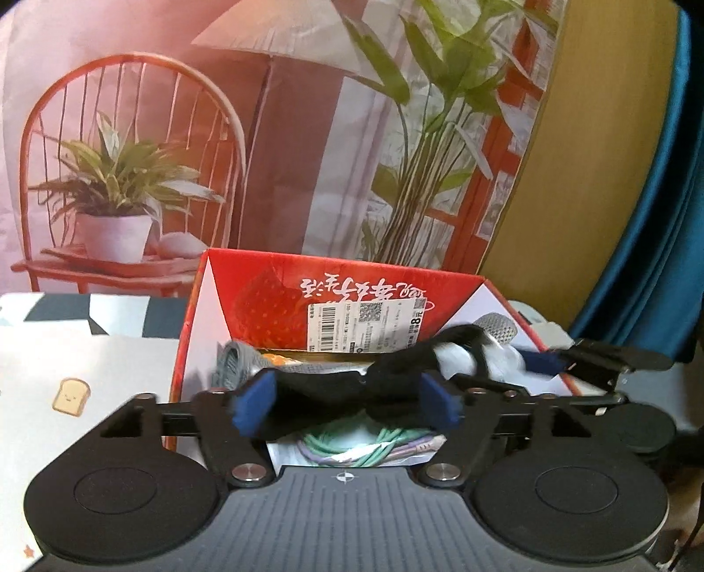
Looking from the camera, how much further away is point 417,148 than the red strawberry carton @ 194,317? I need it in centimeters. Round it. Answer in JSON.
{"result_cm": 29}

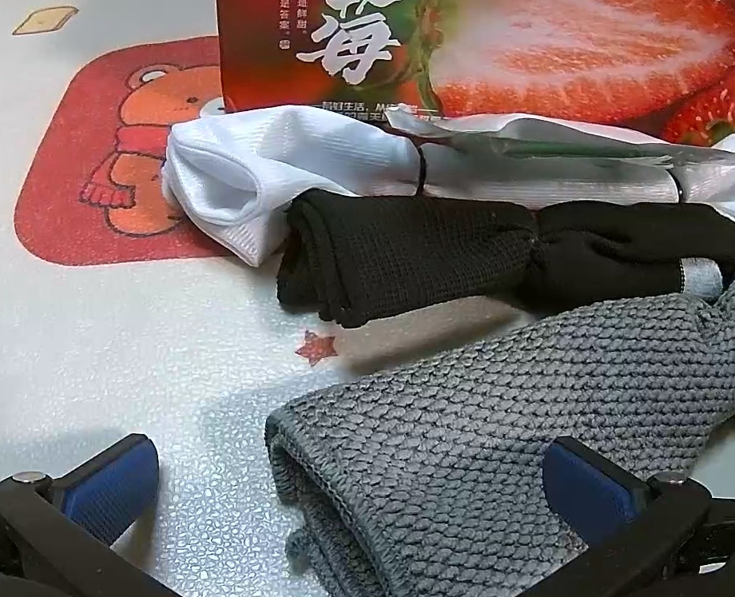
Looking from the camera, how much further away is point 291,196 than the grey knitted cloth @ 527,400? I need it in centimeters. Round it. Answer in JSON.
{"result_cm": 4}

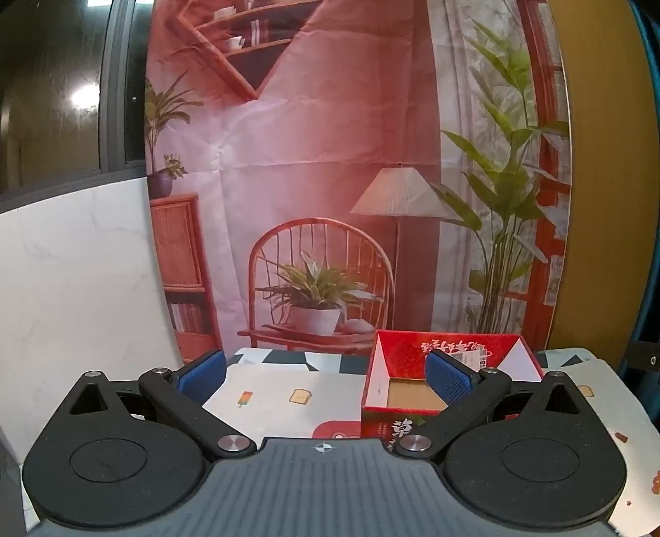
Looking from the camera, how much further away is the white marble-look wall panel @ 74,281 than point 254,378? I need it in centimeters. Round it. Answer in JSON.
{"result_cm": 16}

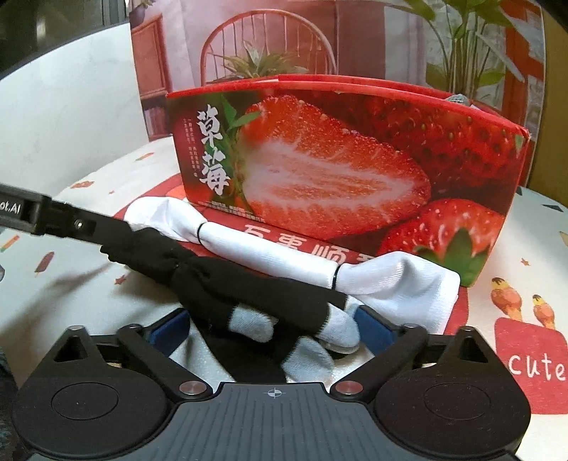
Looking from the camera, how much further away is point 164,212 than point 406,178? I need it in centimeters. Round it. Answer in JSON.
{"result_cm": 7}

